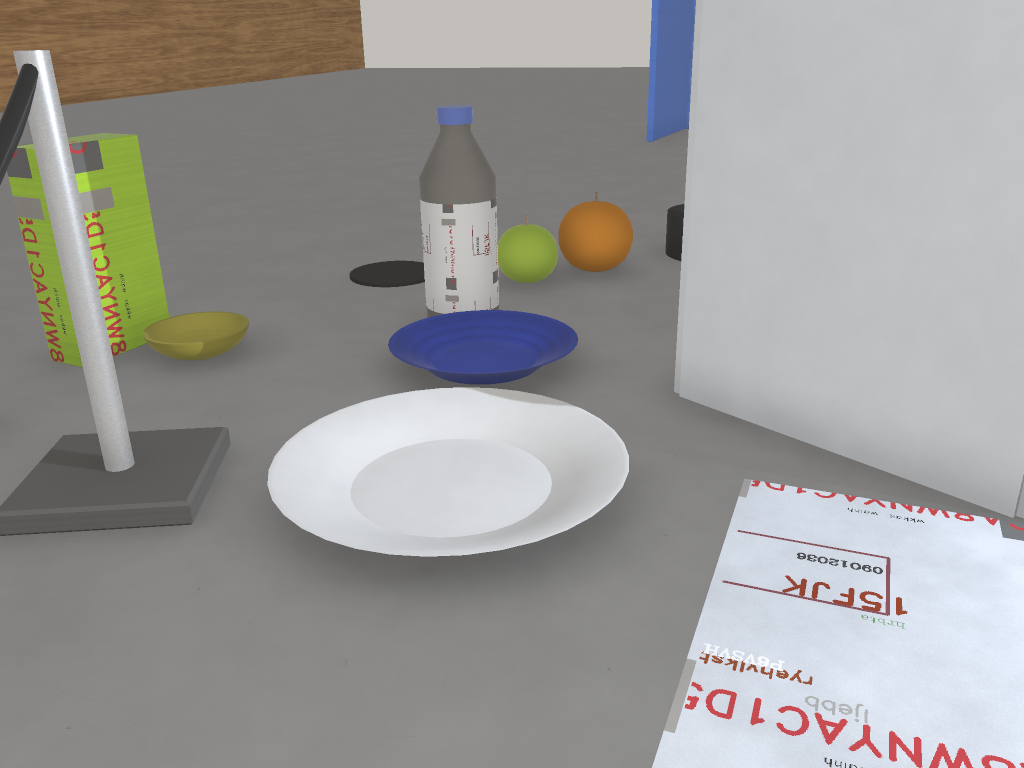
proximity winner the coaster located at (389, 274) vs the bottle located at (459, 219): bottle
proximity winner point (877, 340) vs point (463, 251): point (877, 340)
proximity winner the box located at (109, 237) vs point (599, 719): point (599, 719)
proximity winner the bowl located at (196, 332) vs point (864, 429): point (864, 429)
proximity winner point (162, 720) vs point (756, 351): point (162, 720)
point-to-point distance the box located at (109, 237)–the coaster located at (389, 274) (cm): 30
